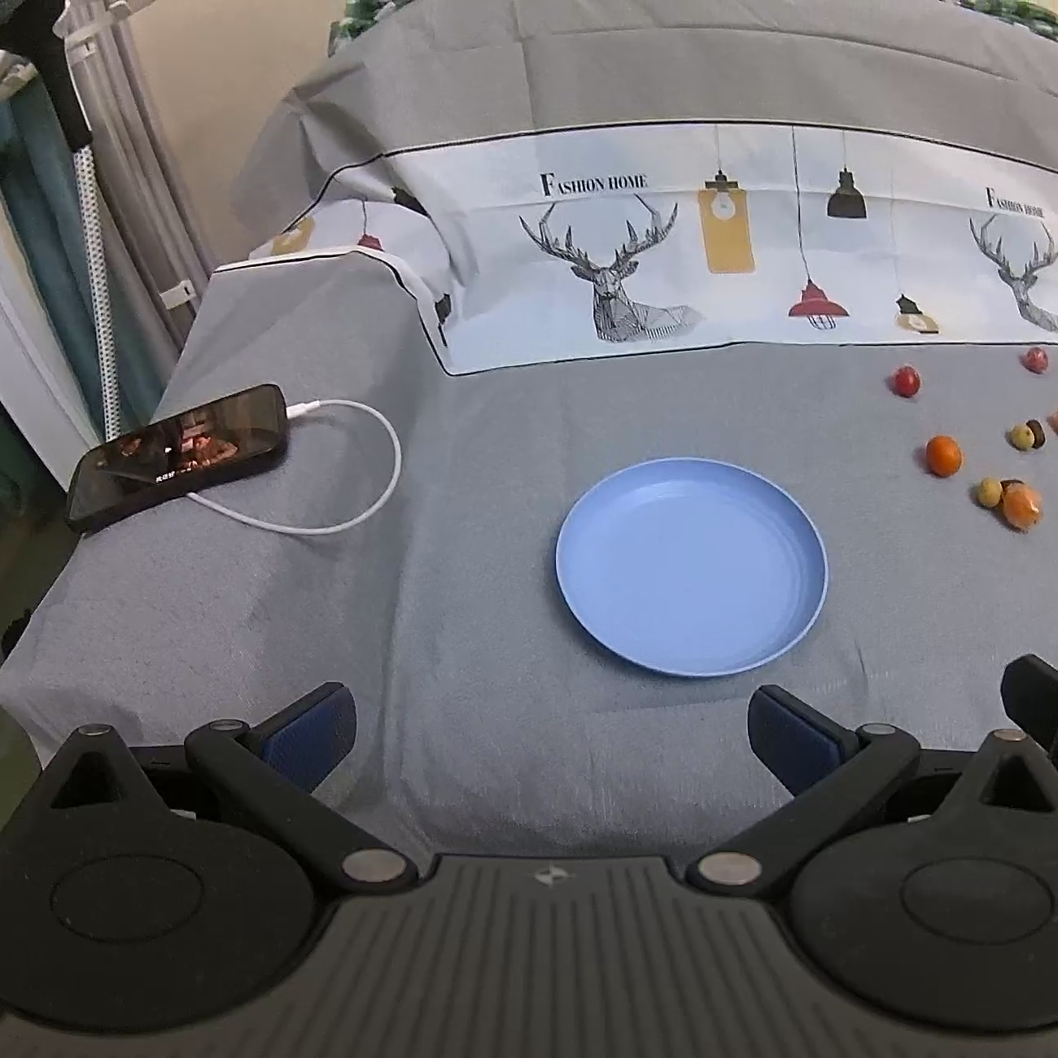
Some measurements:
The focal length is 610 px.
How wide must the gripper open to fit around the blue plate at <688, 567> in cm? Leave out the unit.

19.7

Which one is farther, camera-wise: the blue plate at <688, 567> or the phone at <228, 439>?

blue plate

